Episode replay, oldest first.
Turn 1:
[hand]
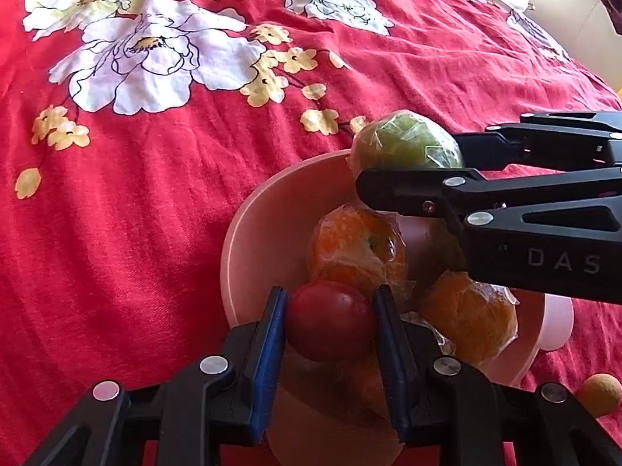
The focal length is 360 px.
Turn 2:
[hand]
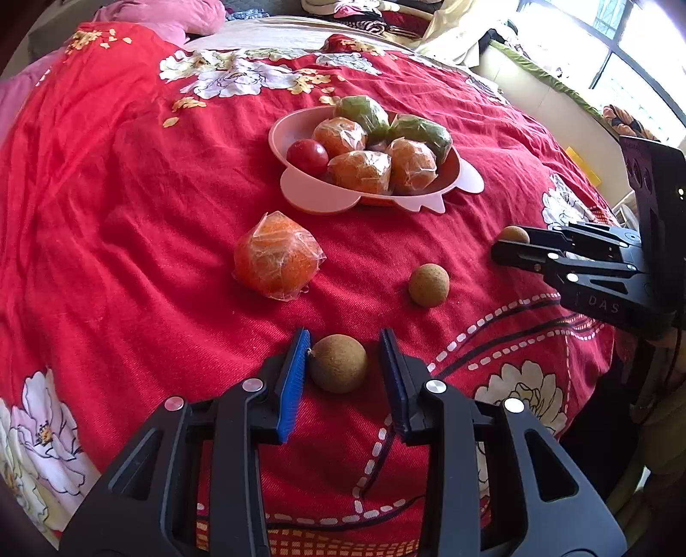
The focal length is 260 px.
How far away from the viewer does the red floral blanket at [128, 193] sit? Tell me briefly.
5.2 in.
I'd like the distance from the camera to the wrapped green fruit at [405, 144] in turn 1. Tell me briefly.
Close to 5.5 in.
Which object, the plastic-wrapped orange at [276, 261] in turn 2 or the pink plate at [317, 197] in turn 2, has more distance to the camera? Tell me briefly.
It would be the pink plate.
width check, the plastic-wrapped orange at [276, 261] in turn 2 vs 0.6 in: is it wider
yes
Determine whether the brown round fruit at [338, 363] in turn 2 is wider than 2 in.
no
